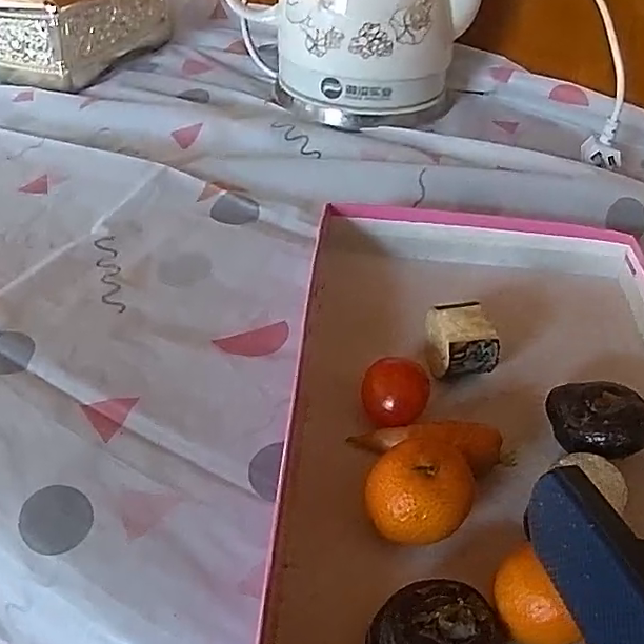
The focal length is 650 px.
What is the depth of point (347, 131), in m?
0.507
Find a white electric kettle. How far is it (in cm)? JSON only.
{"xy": [362, 24], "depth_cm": 45.9}
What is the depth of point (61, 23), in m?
0.540
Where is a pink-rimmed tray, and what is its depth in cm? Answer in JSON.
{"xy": [292, 450], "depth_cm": 23.2}
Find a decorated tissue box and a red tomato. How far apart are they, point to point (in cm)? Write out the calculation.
Decorated tissue box: pixel (78, 26), depth ≈ 55.6 cm
Red tomato: pixel (394, 389), depth ≈ 25.9 cm
Gap in the image plane ≈ 35.8 cm
Depth gap = 55.6 - 25.9 = 29.7 cm
Total distance = √(gap in the image plane² + depth gap²) = √(35.8² + 29.7²) = 46.5 cm
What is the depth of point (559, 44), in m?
0.529
